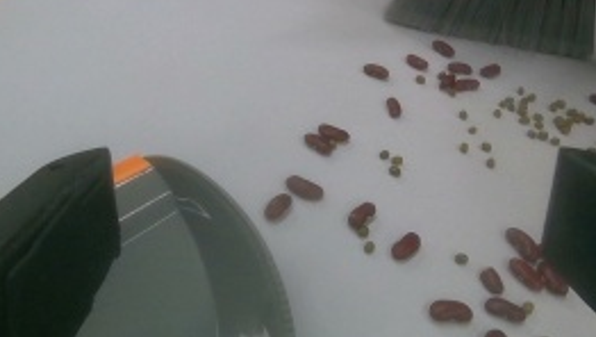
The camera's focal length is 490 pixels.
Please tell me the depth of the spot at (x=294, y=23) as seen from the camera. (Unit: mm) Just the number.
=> 333
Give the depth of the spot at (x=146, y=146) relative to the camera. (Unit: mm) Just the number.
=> 237
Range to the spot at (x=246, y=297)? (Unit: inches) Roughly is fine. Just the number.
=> 7
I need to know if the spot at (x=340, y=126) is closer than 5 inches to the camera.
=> No.
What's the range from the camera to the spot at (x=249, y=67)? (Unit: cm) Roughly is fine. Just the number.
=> 29
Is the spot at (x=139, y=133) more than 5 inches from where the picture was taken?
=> Yes.
